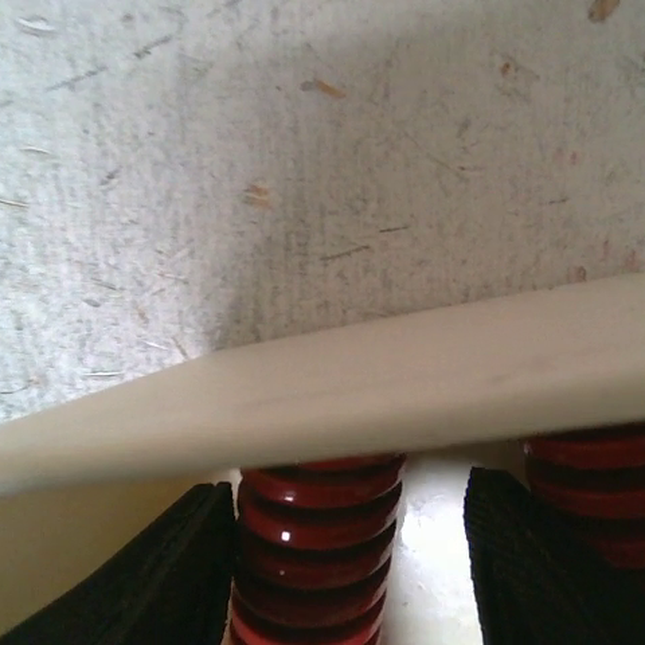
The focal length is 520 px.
Q1. In this image, is the large red spring seen at (317,523) less than 2.9 centimetres from the tips of the fingers?
A1. yes

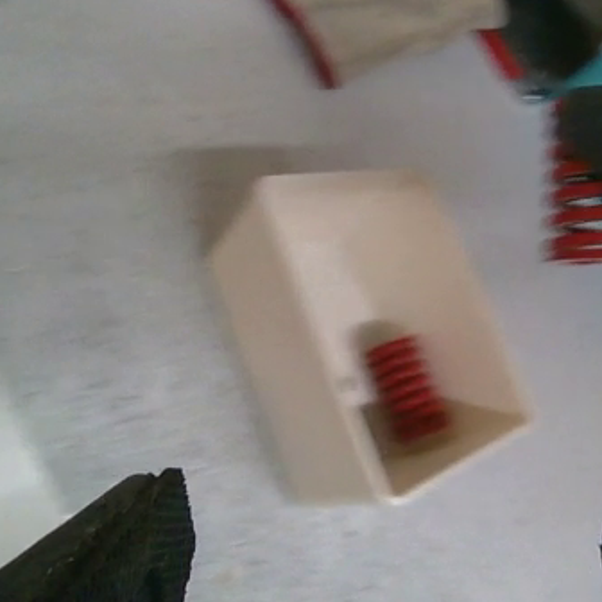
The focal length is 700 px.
Q2. In this image, is the small spring seen at (416,412) less than 20 centimetres from the tips of the fingers?
A2. no

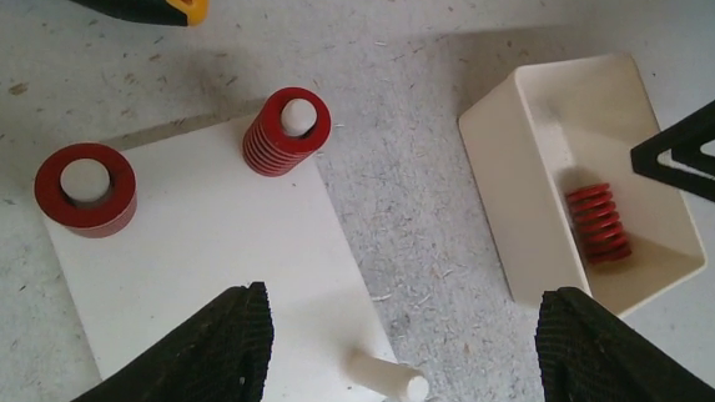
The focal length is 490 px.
Q3. In this image, is the white base plate seen at (215,226) less than 36 centimetres from the tips of the fingers?
A3. yes

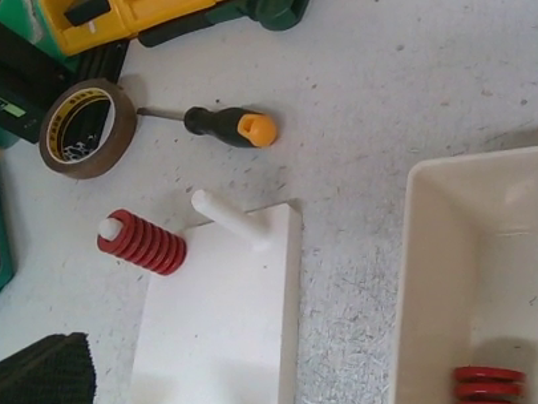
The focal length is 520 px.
Q4. In this image, is the small red spring seen at (141,243) less than 50 centimetres from the tips of the fingers?
A4. yes

